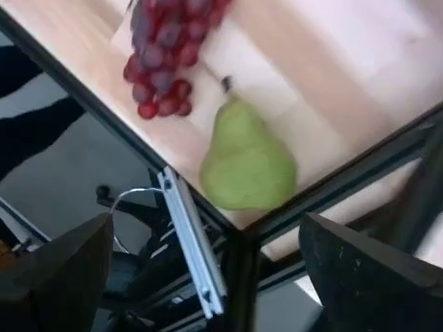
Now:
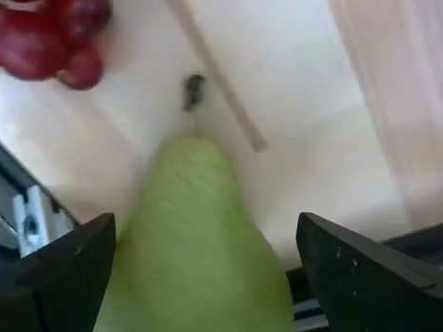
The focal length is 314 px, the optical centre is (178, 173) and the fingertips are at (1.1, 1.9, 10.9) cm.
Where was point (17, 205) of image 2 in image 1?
[160, 177]
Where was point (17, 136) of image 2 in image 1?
[159, 143]
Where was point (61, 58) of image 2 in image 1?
[177, 106]
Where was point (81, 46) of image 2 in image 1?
[183, 100]
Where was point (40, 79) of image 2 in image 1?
[170, 115]
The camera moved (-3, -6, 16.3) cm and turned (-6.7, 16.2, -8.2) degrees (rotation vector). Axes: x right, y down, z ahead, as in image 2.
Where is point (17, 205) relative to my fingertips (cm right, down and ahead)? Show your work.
In image 1: (160, 177)
Lens distortion: small
Corrected for the turn = (160, 177) rotated by (6.7, -16.2, 8.2) degrees = (69, 130)
Disparity in y = 130 − 205 = -75 px
Pixels from centre = 130 − 173 = -43 px
Depth = (focal length × move down − pixels from centre × move ahead) / disparity = (314 × (-6) − (-43) × 16.3) / (-75) = (-1884 − (-700.9)) / (-75) = -1183.1 / (-75) = 15.8 cm
Right of the camera = (x − centre x) × depth / focal length = (17 − 178) × 15.8 / 314 = -8.1 cm
Down from the camera = (y − centre y) × depth / focal length = (205 − 173) × 15.8 / 314 = 1.6 cm
From the fingertips = (right, down, depth) − fingertips = (-8.1, 1.6, 15.8) − (1.1, 1.9, 10.9) = (-9.2, -0.3, 4.9) cm
Would closing now pinch that exact spot? no
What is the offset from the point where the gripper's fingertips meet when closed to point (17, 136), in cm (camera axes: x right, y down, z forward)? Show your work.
In image 1: (159, 143)
Lens distortion: small
Corrected for the turn = (159, 143) rotated by (6.7, -16.2, 8.2) degrees = (72, 93)
Disparity in x = 72 − 17 = 55 px
Pixels from centre = 72 − 178 = -106 px
Depth = (focal length × move right − pixels from centre × move ahead) / disparity = (314 × (-3) − (-106) × 16.3) / 55 = (-942 − (-1727.8)) / 55 = 785.8 / 55 = 14.3 cm
Right of the camera = (x − centre x) × depth / focal length = (17 − 178) × 14.3 / 314 = -7.3 cm
Down from the camera = (y − centre y) × depth / focal length = (136 − 173) × 14.3 / 314 = -1.7 cm
From the fingertips = (right, down, depth) − fingertips = (-7.3, -1.7, 14.3) − (1.1, 1.9, 10.9) = (-8.4, -3.6, 3.4) cm
Would closing now pinch that exact spot? no
